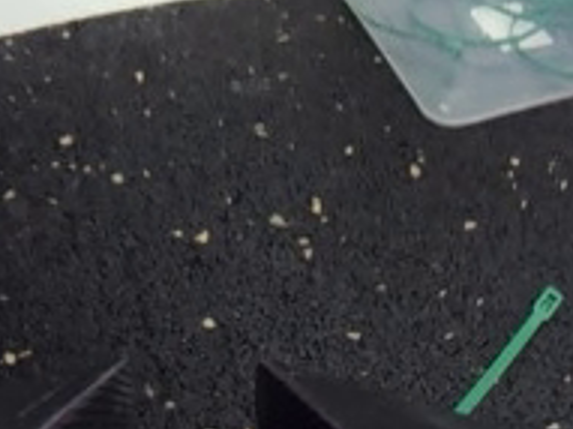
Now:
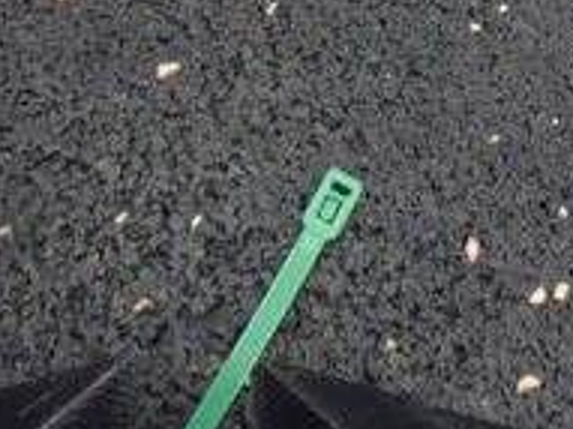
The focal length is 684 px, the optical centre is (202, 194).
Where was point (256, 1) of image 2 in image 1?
[516, 199]
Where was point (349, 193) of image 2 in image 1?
[556, 300]
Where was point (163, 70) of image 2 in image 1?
[467, 225]
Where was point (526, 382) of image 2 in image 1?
out of view
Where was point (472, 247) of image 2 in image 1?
out of view
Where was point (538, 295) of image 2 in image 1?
out of view
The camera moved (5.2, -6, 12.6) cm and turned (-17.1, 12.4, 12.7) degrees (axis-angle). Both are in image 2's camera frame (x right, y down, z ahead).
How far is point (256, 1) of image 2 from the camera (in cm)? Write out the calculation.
Match in image 1: (516, 199)
Lens distortion: too large to triangulate
Depth ≈ 16.4 cm
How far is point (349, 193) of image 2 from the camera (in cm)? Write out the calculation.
Match in image 1: (556, 300)
Lens distortion: too large to triangulate
Depth ≈ 14.6 cm
